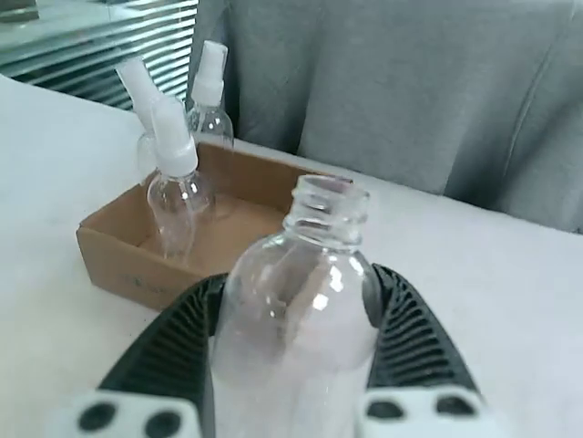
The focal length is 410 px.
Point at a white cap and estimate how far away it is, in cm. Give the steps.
Location: (207, 87)
Opposite edges: (204, 104), (217, 43)
Apparent size = √((217 - 204)² + (104 - 43)²) = 62 px
Physical size ≈ 4.3 cm
Distance = focal length · physical size / apparent size = 410 · 4.3 / 62 = 28.4 cm
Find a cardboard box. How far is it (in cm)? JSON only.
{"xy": [126, 264], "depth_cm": 26.1}
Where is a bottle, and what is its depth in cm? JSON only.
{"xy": [178, 193], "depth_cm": 24.0}
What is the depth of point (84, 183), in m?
0.41
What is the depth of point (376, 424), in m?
0.07
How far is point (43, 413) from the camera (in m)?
0.22
